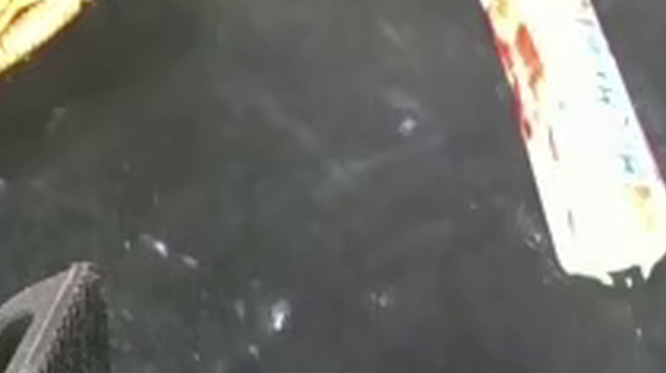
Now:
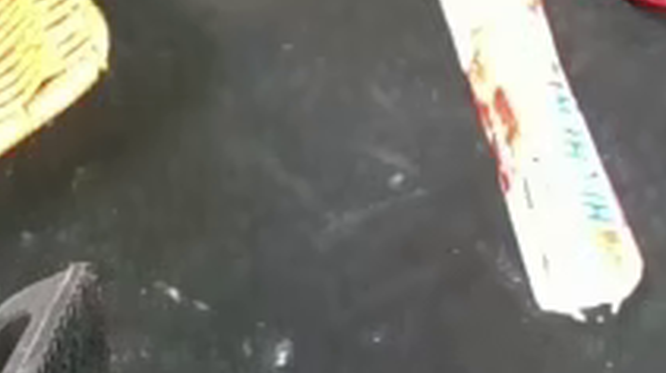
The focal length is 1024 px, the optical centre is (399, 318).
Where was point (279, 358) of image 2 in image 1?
[275, 321]
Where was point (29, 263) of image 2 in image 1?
[2, 213]
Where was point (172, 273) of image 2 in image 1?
[158, 225]
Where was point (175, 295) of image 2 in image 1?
[161, 249]
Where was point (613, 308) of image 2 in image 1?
[644, 271]
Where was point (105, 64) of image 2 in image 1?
out of view
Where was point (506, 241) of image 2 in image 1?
[527, 196]
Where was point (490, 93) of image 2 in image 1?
[512, 31]
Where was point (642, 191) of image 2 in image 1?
out of view
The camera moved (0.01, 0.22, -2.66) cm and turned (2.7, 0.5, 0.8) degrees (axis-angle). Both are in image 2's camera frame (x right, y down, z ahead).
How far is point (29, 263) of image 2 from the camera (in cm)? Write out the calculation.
Same point in image 1: (2, 213)
Lens distortion: small
With the camera's turn undone = (2, 213) rotated by (-2.7, -0.5, -0.8) degrees = (-8, 267)
Parallax in x = -8 - 29 = -37 px
Pixels from centre = -8 - 399 = -407 px
Depth = (focal length * move right - pixels from centre * move ahead) / parallax = (1024 * 0.01 - (-407) * (-2.66)) / (-37) = (10.24 - 1082.62) / (-37) = -1072.38 / (-37) = 29.0 cm
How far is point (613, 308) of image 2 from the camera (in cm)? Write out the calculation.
Same point in image 1: (644, 271)
Lens distortion: small
With the camera's turn undone = (644, 271) rotated by (-2.7, -0.5, -0.8) degrees = (634, 316)
Parallax in x = 634 - 613 = 21 px
Pixels from centre = 634 - 399 = 235 px
Depth = (focal length * move right - pixels from centre * move ahead) / parallax = (1024 * 0.01 - 235 * (-2.66)) / 21 = (10.24 - (-625.1)) / 21 = 635.34 / 21 = 30.3 cm
